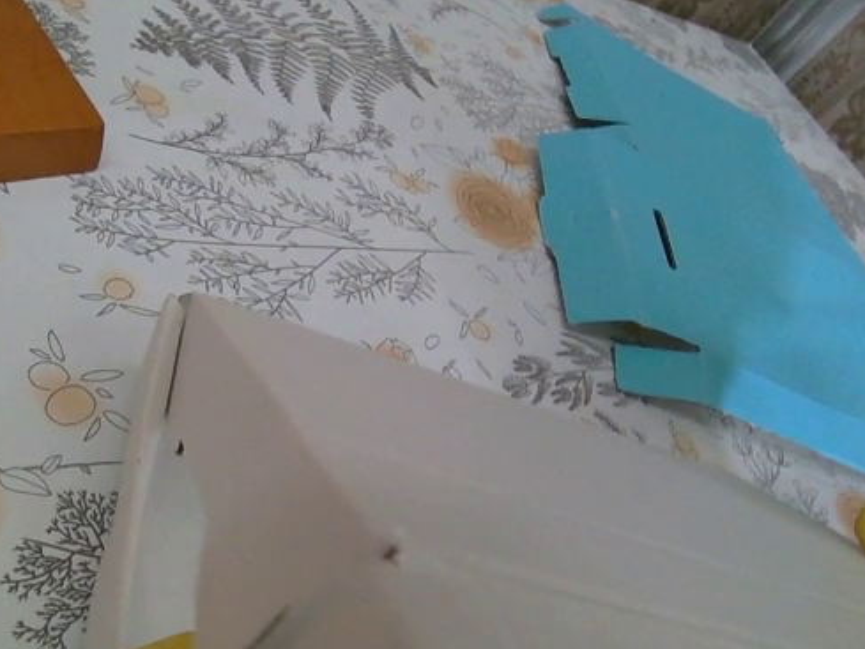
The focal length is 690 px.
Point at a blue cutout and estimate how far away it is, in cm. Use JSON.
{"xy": [699, 250], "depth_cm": 33.0}
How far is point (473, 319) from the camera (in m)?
0.26
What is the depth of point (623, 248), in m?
0.30
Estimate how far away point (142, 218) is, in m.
0.22
